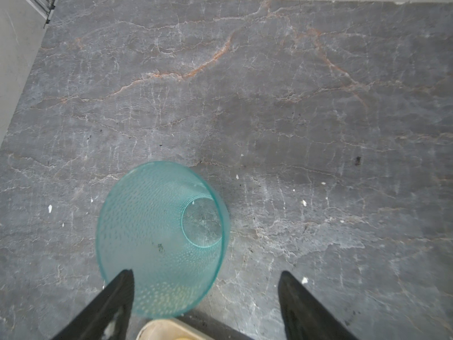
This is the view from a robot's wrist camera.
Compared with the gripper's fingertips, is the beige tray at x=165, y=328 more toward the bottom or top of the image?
bottom

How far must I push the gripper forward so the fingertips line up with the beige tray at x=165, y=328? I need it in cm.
approx. 4.8 centimetres

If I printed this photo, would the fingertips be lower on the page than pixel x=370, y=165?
yes

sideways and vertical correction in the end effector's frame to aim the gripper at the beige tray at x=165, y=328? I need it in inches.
left by 1.8 inches, down by 5.6 inches

